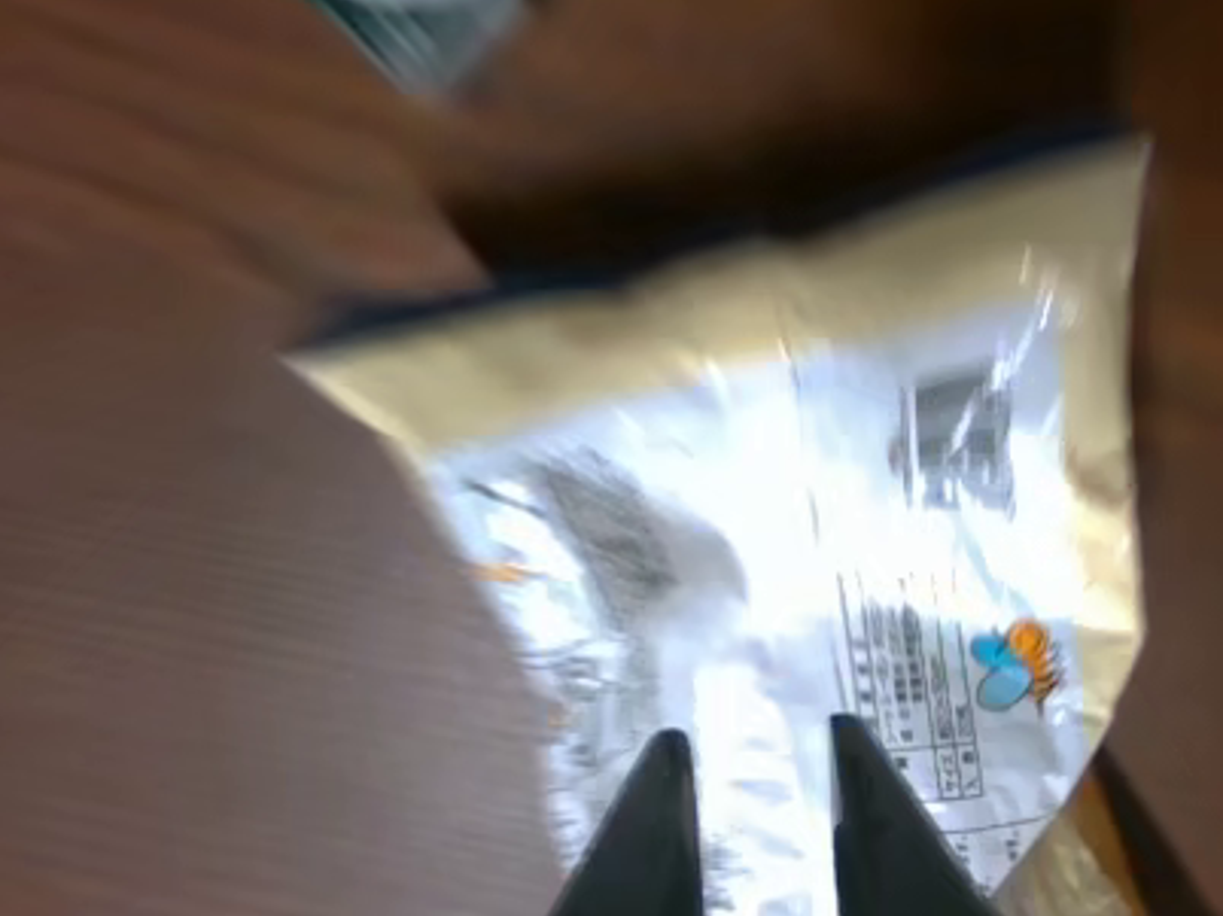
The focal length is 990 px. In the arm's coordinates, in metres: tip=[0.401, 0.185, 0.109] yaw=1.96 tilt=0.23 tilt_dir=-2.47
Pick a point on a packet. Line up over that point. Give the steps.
Packet: at (765, 461)
Where the gripper would land: (768, 518)
Offset right in the picture ≈ -0.001 m
Offset up in the picture ≈ 0.011 m
Picture right, in the arm's axes = (cos(yaw), sin(yaw)) = (cos(1.96), sin(1.96)) = (-0.379, 0.925)
Picture up, in the arm's axes = (-sin(yaw), cos(yaw)) = (-0.925, -0.379)
Move = offset right × picture right + offset up × picture up = -0.001 × (-0.379, 0.925) + 0.011 × (-0.925, -0.379) = (-0.010, -0.005) m
Target = tip + move = (0.401, 0.185) + (-0.010, -0.005) = (0.391, 0.180) m
Length of the move = √((-0.010)² + (-0.005)²) = 0.011 m
Already lined up (within 0.02 m)? 0.011 < 0.02, so yes
